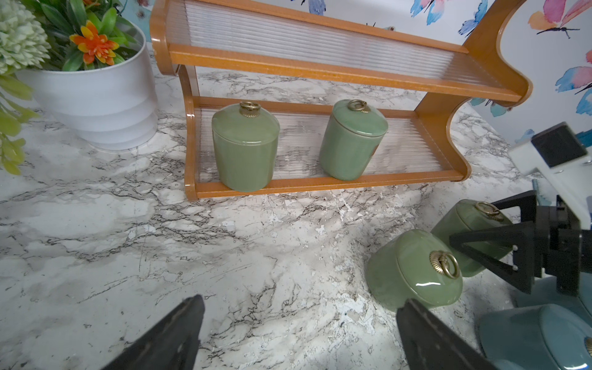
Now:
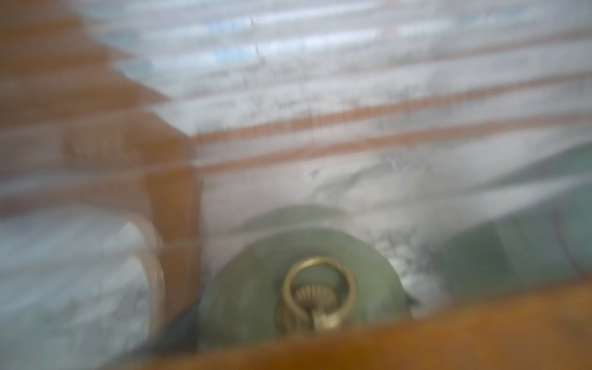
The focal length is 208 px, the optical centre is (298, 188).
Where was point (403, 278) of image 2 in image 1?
[303, 166]
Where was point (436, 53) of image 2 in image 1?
[326, 90]
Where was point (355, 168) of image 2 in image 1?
[285, 125]
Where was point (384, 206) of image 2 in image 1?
[297, 140]
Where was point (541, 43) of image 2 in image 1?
[371, 97]
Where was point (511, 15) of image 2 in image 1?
[360, 84]
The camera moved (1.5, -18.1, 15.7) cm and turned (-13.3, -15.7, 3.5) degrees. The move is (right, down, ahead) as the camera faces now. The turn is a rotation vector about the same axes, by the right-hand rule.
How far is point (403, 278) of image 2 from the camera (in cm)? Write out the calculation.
Same point in image 1: (303, 166)
Lens distortion: small
With the camera's turn undone = (303, 166) rotated by (13.3, 15.7, -3.5) degrees = (361, 110)
Parallax in y = 110 - 278 = -168 px
Pixels from centre = 110 - 188 = -78 px
Depth = (focal length * move down - pixels from centre * move ahead) / parallax = (208 * (-18.1) - (-78) * 15.7) / (-168) = (-3764.8 - (-1224.6)) / (-168) = -2540.2 / (-168) = 15.1 cm
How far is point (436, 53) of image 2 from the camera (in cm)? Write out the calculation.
Same point in image 1: (326, 90)
Lens distortion: small, but non-square pixels can throw off triangulation
Depth ~ 23.8 cm
